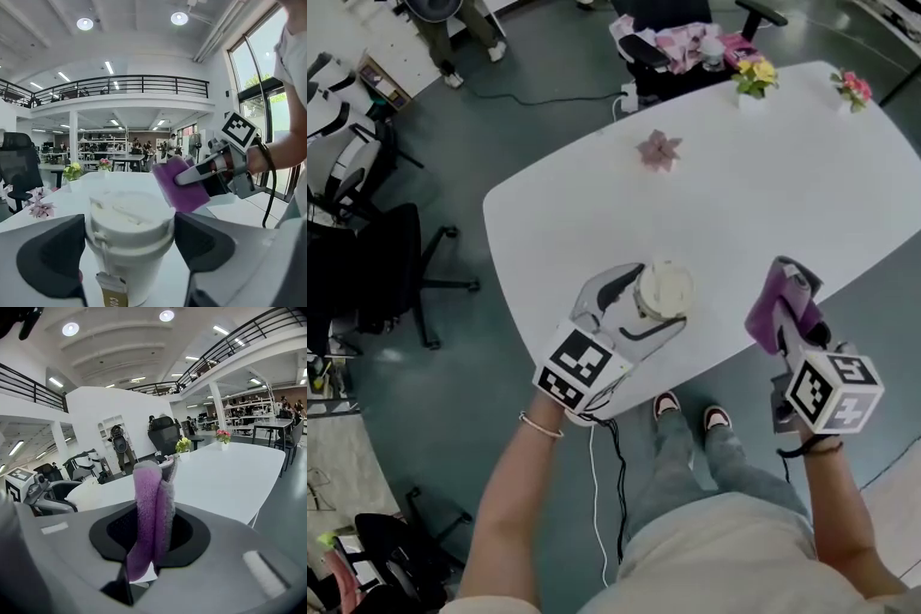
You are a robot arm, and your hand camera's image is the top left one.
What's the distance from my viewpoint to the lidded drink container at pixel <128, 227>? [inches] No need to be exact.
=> 3 in
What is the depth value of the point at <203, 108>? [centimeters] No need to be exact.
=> 411 cm
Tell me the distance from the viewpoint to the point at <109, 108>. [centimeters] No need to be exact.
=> 385 cm
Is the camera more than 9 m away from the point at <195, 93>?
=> no
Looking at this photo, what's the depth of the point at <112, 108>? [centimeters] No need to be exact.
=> 394 cm
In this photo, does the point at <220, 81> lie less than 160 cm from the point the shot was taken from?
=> no
